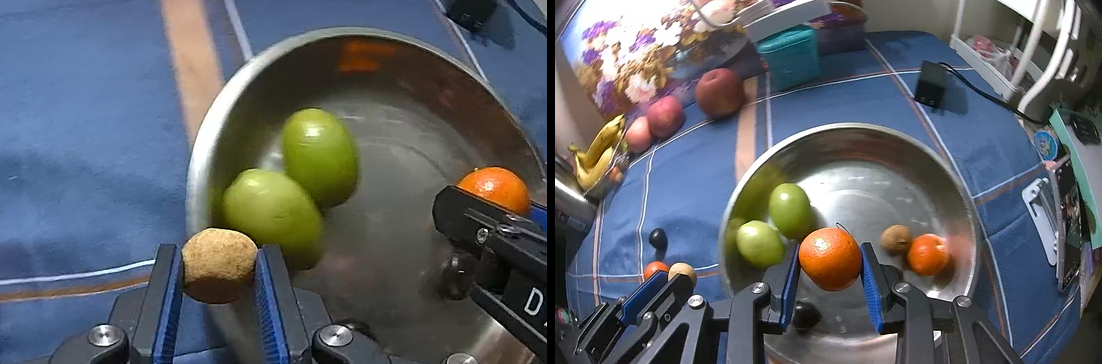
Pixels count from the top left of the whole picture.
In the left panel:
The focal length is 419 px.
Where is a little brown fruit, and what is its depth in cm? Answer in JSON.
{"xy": [217, 264], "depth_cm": 11.3}
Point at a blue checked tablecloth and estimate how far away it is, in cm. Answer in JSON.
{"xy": [43, 89], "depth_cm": 22.2}
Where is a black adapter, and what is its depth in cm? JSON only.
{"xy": [472, 1], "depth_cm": 28.2}
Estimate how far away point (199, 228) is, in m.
0.168
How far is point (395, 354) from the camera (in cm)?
18.0
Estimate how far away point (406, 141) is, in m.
0.240
